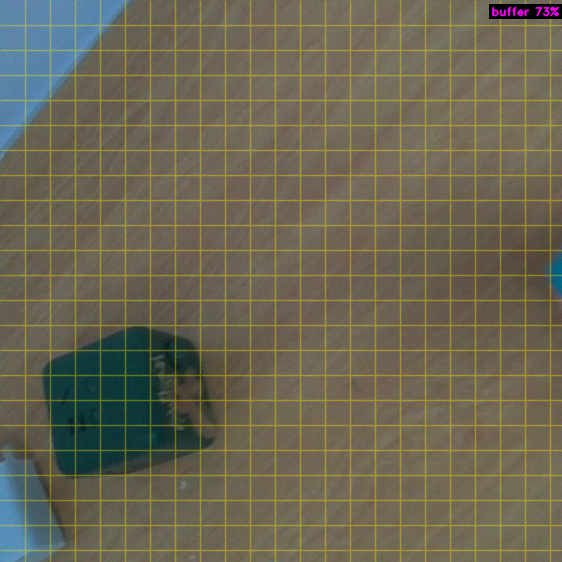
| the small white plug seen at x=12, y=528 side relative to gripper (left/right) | Left |
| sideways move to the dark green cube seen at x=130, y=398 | 6 cm to the left |
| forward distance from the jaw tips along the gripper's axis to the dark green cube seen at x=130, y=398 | 16 cm |
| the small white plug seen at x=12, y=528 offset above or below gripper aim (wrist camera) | 18 cm down |
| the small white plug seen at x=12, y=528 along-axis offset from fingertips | 17 cm |
